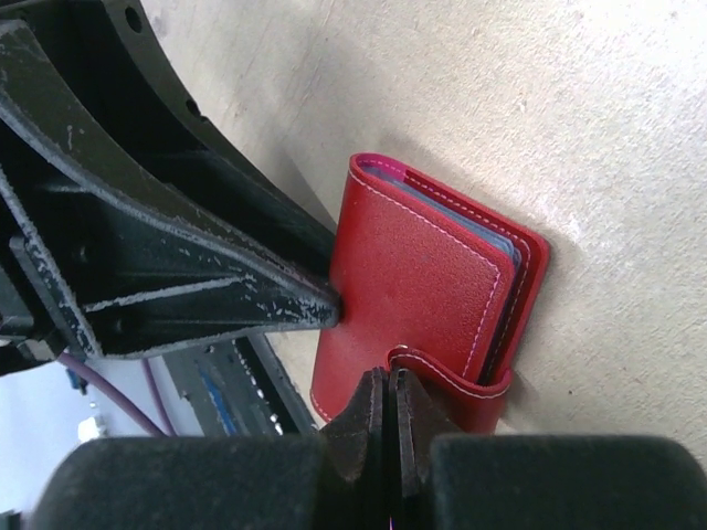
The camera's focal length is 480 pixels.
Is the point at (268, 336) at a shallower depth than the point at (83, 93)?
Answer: no
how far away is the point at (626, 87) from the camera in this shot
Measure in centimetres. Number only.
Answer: 10.2
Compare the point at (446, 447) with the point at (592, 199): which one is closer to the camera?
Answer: point at (446, 447)
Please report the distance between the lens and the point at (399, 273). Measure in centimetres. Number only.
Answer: 15.1
